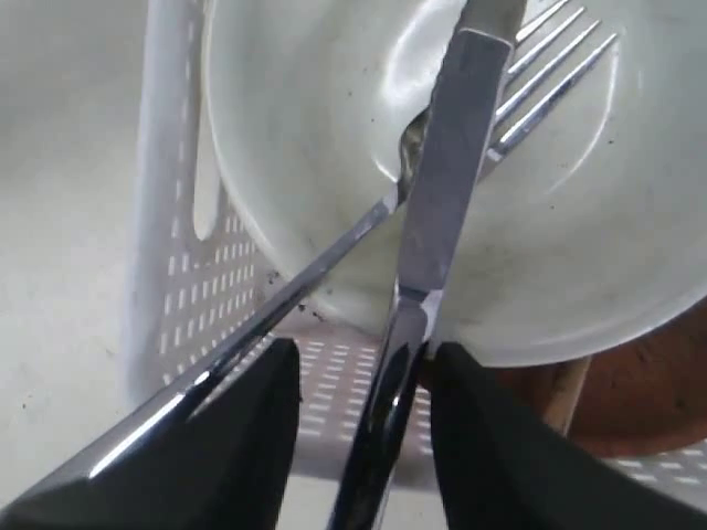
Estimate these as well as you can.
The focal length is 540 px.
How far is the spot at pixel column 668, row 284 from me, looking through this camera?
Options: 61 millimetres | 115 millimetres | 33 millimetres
115 millimetres
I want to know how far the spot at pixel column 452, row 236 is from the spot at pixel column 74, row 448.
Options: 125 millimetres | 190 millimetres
190 millimetres
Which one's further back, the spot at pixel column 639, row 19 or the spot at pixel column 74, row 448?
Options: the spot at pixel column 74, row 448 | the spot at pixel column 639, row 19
the spot at pixel column 74, row 448
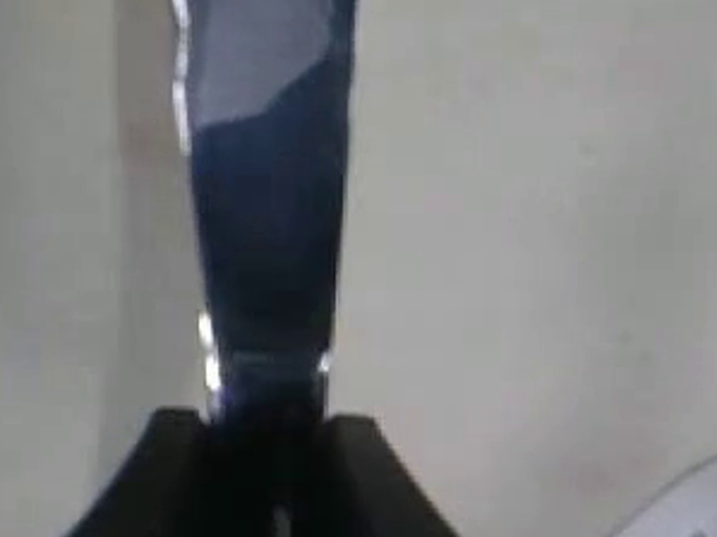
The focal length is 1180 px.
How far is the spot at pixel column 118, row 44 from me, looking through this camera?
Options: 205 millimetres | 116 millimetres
116 millimetres
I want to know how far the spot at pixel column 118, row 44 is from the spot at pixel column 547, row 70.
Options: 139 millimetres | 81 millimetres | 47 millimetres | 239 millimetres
47 millimetres
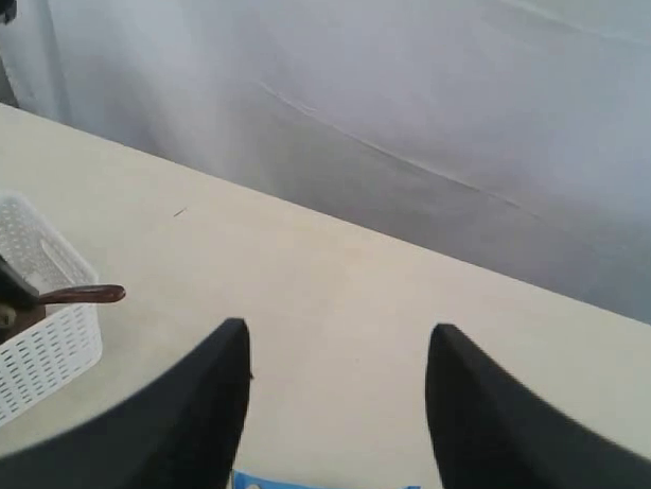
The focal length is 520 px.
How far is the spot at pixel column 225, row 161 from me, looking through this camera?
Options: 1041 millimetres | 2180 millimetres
1041 millimetres
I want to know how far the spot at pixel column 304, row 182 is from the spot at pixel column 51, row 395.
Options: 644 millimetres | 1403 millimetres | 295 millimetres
644 millimetres
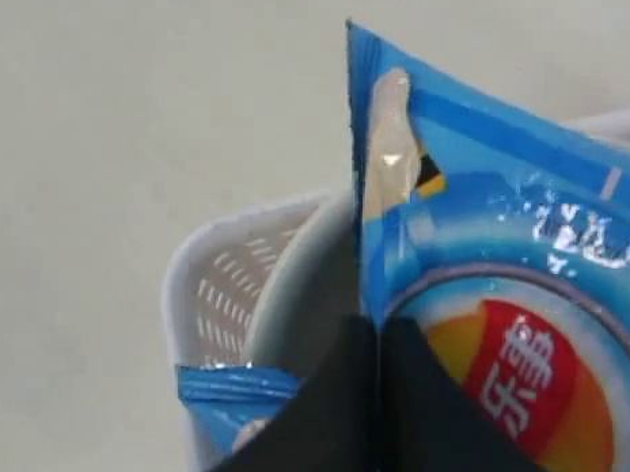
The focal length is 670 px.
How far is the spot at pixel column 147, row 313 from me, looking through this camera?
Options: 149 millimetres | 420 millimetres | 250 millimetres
250 millimetres
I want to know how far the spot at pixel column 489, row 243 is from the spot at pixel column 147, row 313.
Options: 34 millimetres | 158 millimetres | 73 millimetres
158 millimetres
